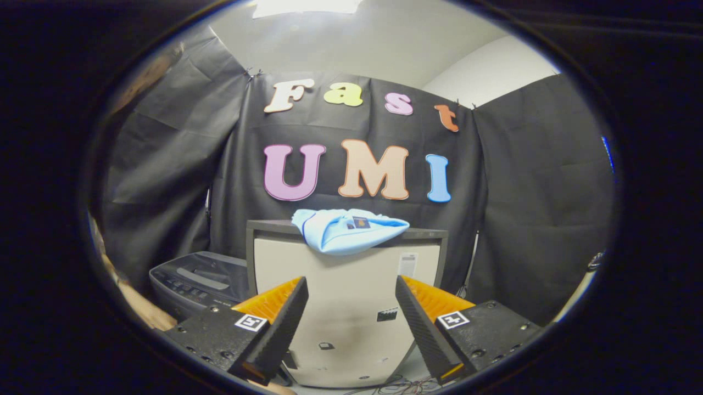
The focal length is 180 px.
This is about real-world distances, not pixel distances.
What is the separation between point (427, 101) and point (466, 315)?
1.274m

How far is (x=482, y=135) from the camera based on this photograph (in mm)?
941

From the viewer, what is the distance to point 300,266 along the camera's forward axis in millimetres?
275

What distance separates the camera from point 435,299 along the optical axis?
0.094 m

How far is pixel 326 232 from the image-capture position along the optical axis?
0.253 metres

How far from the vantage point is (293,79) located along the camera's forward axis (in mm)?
794

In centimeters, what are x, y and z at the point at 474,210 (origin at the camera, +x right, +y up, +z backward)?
(68.9, -3.8, -88.4)

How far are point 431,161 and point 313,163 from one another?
593 millimetres

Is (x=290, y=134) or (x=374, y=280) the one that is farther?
(x=290, y=134)

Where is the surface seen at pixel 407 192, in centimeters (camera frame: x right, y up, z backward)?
(24.6, 6.7, -82.2)

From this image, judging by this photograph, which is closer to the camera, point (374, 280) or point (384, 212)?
point (374, 280)

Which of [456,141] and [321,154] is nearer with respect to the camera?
[321,154]

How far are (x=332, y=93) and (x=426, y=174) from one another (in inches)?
28.83

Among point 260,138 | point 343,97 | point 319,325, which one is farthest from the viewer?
point 343,97

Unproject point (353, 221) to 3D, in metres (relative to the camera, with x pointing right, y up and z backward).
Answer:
(-0.003, -0.029, -0.274)

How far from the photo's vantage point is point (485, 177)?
918 mm

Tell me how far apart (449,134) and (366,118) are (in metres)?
0.527

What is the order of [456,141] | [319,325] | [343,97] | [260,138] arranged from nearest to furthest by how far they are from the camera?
[319,325] → [260,138] → [343,97] → [456,141]

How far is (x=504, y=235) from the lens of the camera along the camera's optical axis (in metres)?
0.726

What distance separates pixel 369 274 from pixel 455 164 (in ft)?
2.972

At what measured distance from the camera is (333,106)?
0.814 m

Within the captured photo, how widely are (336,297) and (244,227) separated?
0.663 meters

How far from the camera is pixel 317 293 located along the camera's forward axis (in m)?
0.276
